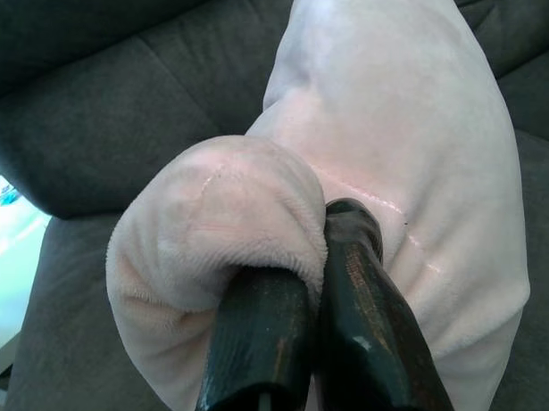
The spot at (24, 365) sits 0.370 m from the camera.
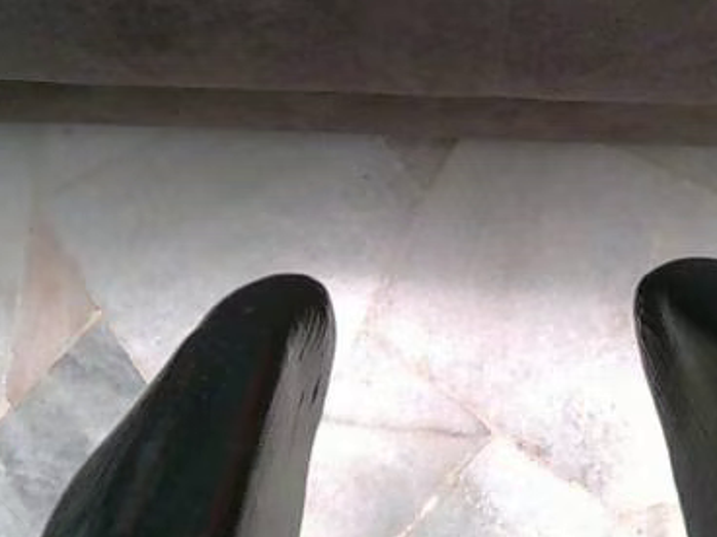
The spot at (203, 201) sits 0.720 m from the camera.
